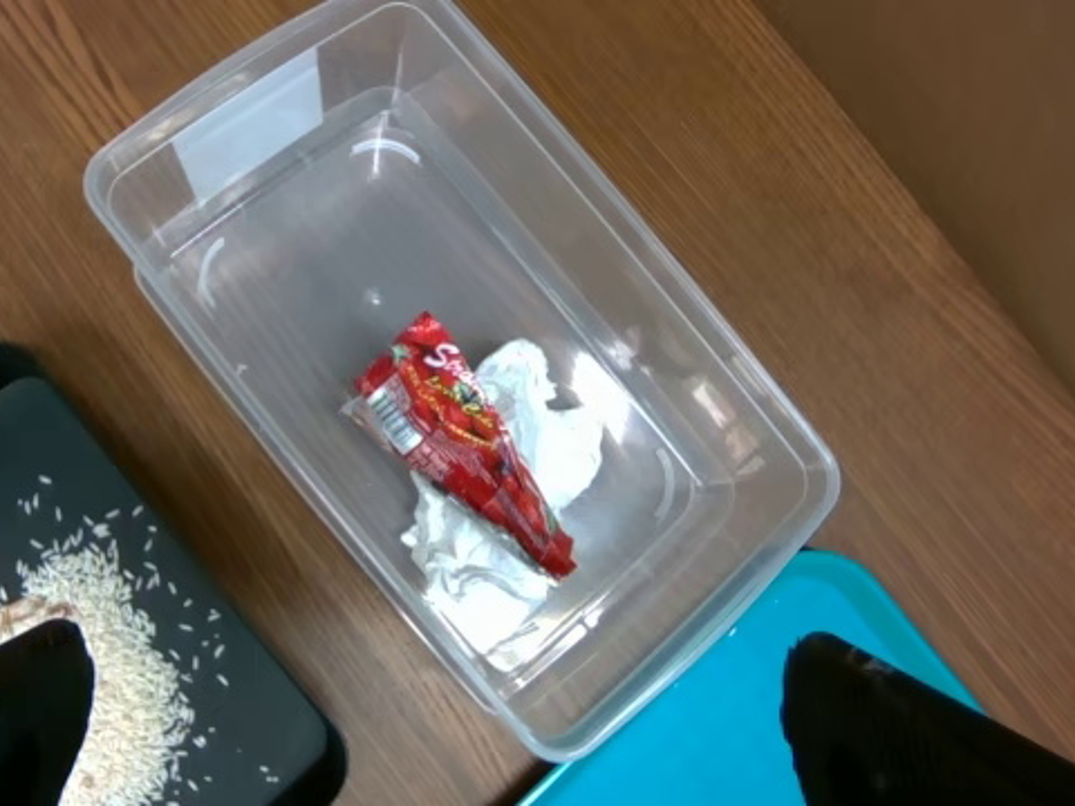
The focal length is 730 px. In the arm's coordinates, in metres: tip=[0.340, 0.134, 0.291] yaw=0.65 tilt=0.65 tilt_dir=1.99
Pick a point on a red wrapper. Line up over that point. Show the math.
Red wrapper: at (473, 451)
Where the gripper would land: (341, 566)
Error right in the picture: about 0.055 m
Error up in the picture: about 0.055 m
Picture right, in the arm's axes = (cos(yaw), sin(yaw)) = (cos(0.65), sin(0.65)) = (0.796, 0.605)
Picture up, in the arm's axes = (-sin(yaw), cos(yaw)) = (-0.605, 0.796)
Move = error right * picture right + error up * picture up = 0.055 * (0.796, 0.605) + 0.055 * (-0.605, 0.796) = (0.011, 0.077) m
New position = tip + move = (0.340, 0.134) + (0.011, 0.077) = (0.351, 0.211) m
Length of the move = sqrt(0.011^2 + 0.077^2) = 0.078 m
Lined up already (within 0.02 m)? 0.078 >= 0.02, so no
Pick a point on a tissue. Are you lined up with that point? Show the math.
Tissue: at (540, 437)
Where the gripper would land: (341, 566)
Error right in the picture: about 0.097 m
Error up in the picture: about 0.067 m
Picture right, in the arm's axes = (cos(yaw), sin(yaw)) = (cos(0.65), sin(0.65)) = (0.796, 0.605)
Picture up, in the arm's axes = (-sin(yaw), cos(yaw)) = (-0.605, 0.796)
Move = error right * picture right + error up * picture up = 0.097 * (0.796, 0.605) + 0.067 * (-0.605, 0.796) = (0.037, 0.112) m
New position = tip + move = (0.340, 0.134) + (0.037, 0.112) = (0.377, 0.246) m
Length of the move = sqrt(0.037^2 + 0.112^2) = 0.118 m
Lined up (within 0.02 m)? 0.118 >= 0.02, so no
